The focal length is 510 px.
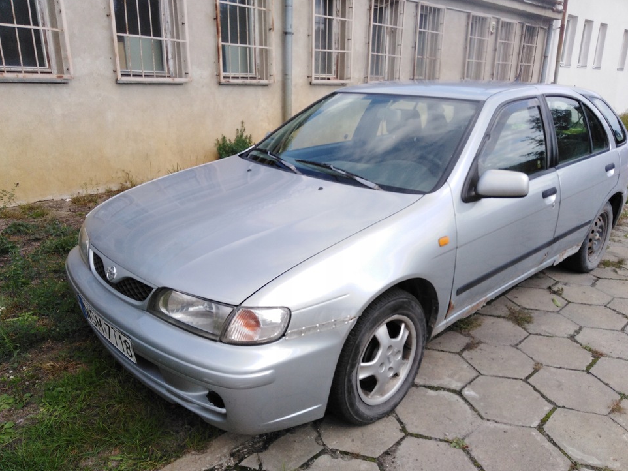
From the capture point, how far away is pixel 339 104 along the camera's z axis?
3.51 metres

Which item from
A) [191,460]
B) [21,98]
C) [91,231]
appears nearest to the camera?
[191,460]

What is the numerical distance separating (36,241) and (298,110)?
15.7ft

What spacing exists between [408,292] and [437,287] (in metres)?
0.16

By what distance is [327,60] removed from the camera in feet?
28.9

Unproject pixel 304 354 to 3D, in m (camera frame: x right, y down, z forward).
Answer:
(-0.04, 0.46, 1.96)

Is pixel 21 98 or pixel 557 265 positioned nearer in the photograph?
pixel 557 265

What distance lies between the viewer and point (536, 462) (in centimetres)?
221

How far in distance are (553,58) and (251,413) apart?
16.5 metres

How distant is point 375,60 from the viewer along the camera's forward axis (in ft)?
31.7

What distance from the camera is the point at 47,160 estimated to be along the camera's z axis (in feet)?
18.8

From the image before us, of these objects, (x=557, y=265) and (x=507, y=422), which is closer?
(x=507, y=422)

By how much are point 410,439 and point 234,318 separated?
1052 millimetres

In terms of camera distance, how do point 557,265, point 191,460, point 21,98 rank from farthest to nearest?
point 21,98 > point 557,265 > point 191,460

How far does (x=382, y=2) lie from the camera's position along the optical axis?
941 cm

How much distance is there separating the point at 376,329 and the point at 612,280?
2.95 m

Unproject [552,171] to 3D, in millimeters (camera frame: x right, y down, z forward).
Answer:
(1522, -406, 3286)

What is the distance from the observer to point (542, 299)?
12.6ft

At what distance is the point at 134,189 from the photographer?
3.12 metres

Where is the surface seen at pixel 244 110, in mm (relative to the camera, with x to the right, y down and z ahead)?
(-1020, -1832, 7525)

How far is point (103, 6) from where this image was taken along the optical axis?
19.0ft

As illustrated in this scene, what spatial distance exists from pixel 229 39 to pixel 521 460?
662 centimetres

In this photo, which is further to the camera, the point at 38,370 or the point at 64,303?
the point at 64,303
